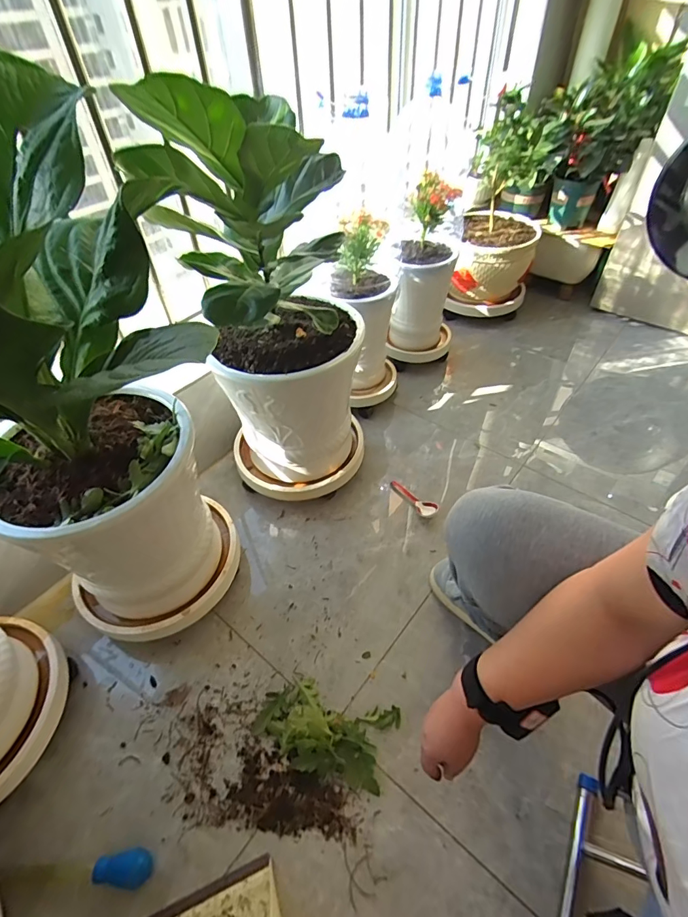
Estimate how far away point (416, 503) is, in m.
1.148
